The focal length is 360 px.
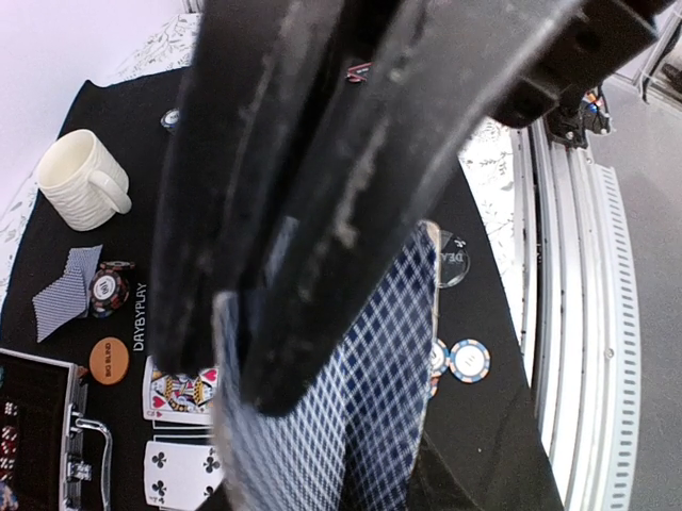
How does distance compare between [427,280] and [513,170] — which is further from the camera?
[513,170]

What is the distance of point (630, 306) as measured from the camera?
32.3 cm

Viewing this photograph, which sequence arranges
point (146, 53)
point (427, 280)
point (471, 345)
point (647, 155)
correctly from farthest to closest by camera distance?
1. point (146, 53)
2. point (647, 155)
3. point (471, 345)
4. point (427, 280)

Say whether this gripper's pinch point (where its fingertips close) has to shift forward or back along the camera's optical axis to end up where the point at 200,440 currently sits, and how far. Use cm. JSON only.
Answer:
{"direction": "forward", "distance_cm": 17.7}

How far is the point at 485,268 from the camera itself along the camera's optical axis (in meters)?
0.348

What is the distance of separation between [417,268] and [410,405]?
2.9 centimetres

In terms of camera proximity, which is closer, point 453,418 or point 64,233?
point 453,418

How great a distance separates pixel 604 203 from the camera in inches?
15.35

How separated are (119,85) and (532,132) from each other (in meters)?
0.682

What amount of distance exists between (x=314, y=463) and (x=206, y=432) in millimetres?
261

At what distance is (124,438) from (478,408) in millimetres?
326

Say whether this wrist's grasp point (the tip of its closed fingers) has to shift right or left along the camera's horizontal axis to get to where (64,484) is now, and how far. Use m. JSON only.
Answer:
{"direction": "left", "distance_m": 0.247}

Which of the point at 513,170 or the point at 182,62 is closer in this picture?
the point at 513,170

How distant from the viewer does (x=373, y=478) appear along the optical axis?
67mm

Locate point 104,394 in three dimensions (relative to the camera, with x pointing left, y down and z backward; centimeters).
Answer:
(22.8, 14.0, -28.6)

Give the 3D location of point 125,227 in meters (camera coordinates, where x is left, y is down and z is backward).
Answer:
(0.250, -0.028, -0.375)

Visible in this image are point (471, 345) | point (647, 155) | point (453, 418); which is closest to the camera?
point (453, 418)

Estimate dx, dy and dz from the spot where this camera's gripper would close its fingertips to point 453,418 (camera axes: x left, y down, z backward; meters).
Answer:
(-0.099, 0.093, -0.187)

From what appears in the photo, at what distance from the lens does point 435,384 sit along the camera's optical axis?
0.291 metres

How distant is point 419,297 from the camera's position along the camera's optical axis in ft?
0.247

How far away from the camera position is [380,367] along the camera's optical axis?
78mm

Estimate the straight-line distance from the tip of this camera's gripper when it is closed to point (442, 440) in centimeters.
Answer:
22.7

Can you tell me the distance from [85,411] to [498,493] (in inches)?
15.36

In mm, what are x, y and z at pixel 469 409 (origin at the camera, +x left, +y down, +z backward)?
(-115, 139, -284)

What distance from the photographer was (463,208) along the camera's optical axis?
15.11 inches

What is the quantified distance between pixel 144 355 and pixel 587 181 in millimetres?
570

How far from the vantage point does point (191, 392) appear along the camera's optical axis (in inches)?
11.35
